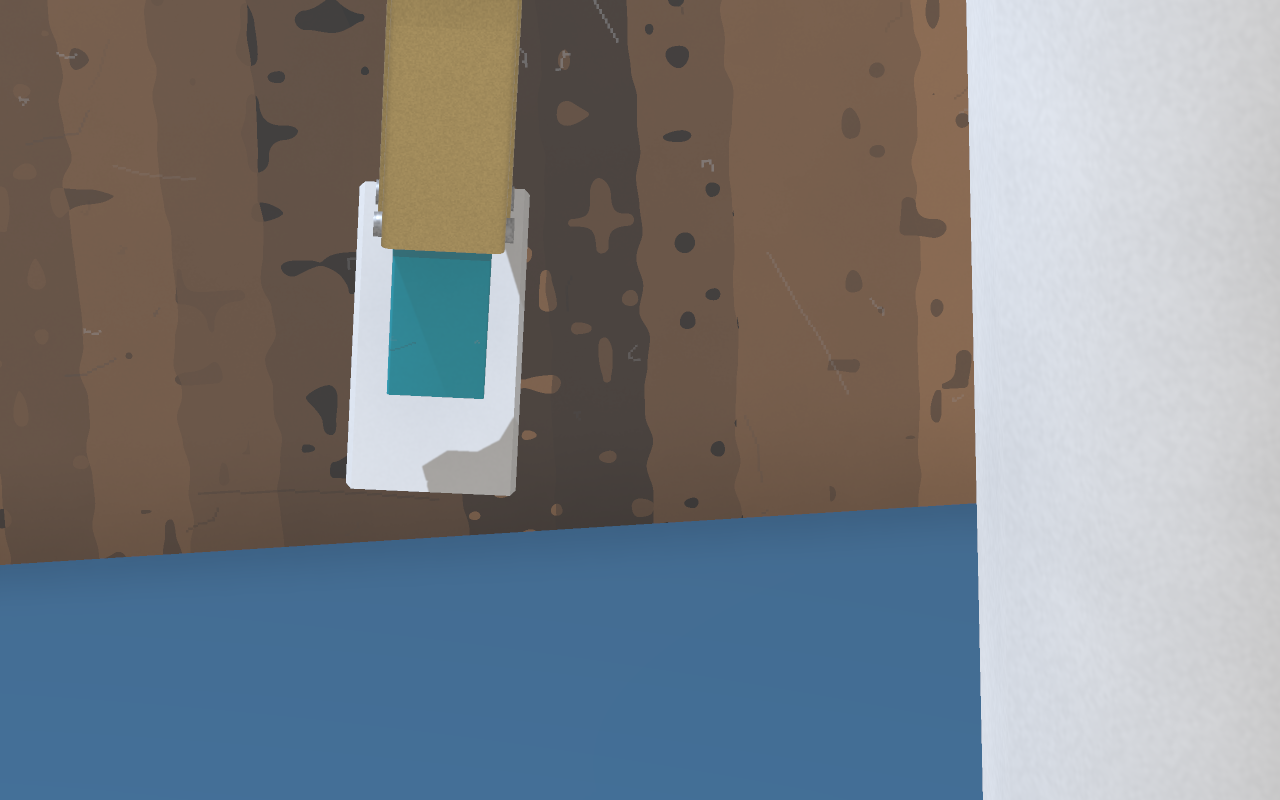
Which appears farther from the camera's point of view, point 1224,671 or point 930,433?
point 930,433

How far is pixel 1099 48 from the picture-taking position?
1.044ft

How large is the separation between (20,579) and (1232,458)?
3.236 ft

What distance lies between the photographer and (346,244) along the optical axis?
1.26 m

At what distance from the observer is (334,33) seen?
1238 mm

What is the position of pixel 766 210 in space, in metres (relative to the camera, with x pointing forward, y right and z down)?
(1.269, 0.038, -0.057)

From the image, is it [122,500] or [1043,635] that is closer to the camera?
[1043,635]

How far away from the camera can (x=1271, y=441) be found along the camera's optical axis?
0.32 m

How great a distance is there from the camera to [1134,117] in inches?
12.50

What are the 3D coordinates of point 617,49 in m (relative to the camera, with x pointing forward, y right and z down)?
(1.247, -0.007, -0.104)

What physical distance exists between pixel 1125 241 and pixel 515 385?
1.564 feet

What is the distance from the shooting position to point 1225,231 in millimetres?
316

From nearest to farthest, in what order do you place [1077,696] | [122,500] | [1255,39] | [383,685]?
[1255,39] < [1077,696] < [383,685] < [122,500]

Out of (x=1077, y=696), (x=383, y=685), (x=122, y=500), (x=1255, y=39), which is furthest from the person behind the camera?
(x=122, y=500)

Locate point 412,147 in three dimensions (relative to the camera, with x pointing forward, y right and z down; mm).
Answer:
(736, -40, -44)

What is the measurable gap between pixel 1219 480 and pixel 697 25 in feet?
3.06

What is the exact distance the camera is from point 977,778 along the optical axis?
112.7 cm

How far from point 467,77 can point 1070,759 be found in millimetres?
402

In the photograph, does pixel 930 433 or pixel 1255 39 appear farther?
pixel 930 433

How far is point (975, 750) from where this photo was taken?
114.3 centimetres

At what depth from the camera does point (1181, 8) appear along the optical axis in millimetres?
313

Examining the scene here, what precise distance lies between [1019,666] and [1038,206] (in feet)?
0.13

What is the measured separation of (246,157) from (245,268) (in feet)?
0.12
